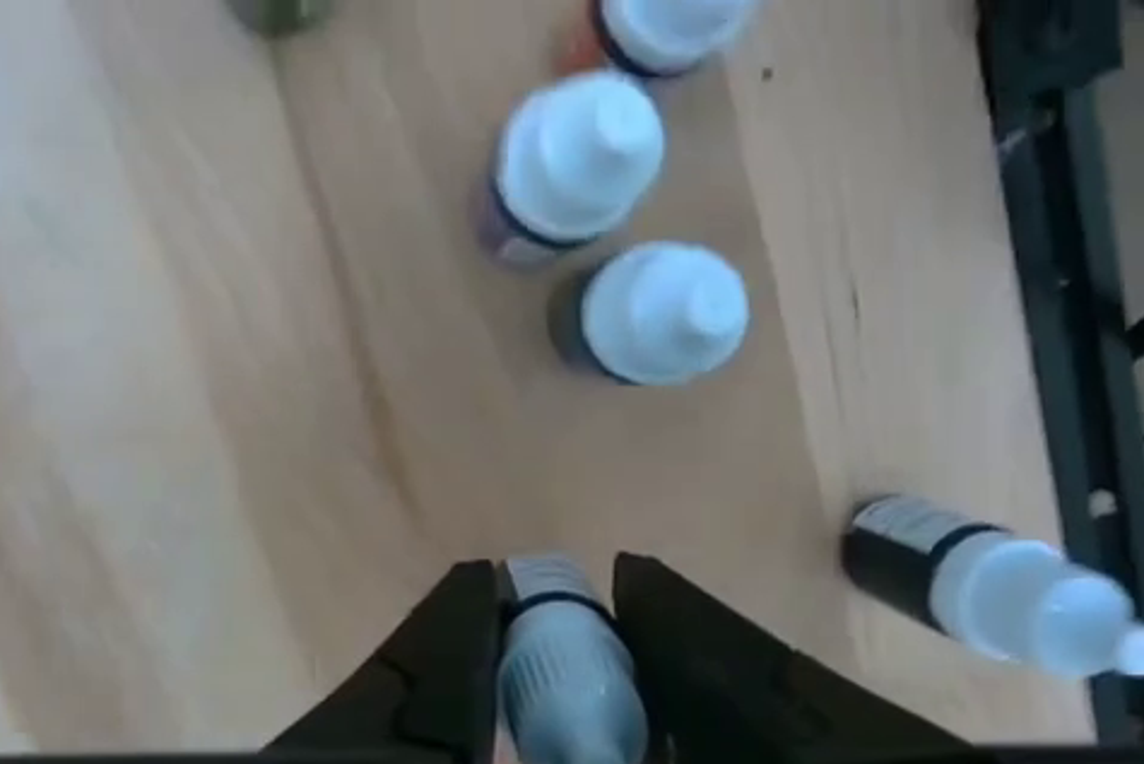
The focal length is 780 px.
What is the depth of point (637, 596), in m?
0.092
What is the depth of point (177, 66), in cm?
11.3
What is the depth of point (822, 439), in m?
0.134
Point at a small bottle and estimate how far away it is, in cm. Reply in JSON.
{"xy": [991, 586], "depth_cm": 10.6}
